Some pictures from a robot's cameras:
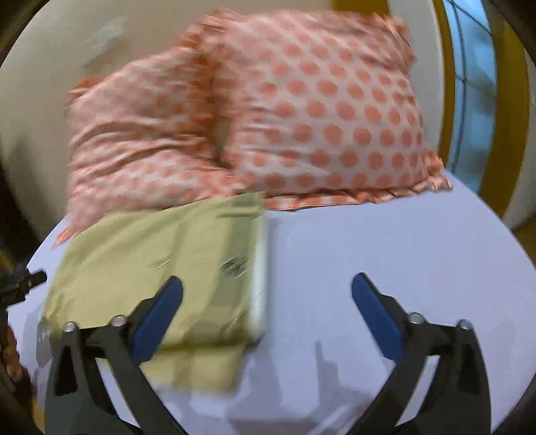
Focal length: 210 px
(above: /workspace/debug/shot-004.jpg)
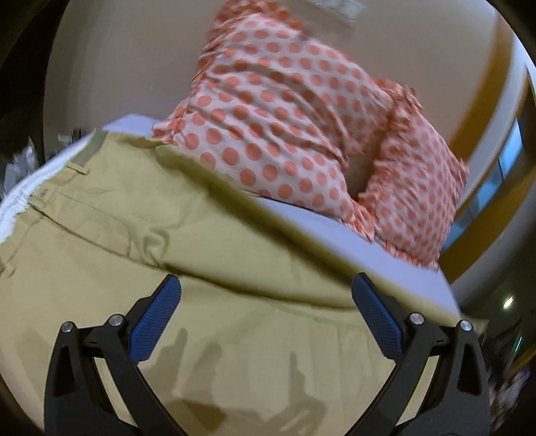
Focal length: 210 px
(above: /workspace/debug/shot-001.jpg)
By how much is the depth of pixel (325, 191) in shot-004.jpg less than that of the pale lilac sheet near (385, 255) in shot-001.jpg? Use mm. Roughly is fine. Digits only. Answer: 113
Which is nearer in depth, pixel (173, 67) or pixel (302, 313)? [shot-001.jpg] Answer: pixel (302, 313)
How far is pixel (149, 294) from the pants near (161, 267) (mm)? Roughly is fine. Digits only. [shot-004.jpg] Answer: 40
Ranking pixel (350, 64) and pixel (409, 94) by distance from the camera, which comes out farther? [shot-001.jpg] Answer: pixel (409, 94)
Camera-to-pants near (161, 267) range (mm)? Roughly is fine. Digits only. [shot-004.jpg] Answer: 219
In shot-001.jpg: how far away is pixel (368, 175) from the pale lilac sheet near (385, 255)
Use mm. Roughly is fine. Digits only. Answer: 243
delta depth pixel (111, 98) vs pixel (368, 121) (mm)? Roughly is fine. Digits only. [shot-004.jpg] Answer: 52
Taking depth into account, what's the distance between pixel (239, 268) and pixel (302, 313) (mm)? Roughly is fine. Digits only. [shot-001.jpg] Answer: 92
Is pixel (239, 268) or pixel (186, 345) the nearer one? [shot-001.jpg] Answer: pixel (186, 345)
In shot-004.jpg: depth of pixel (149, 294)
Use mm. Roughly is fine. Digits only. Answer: 185
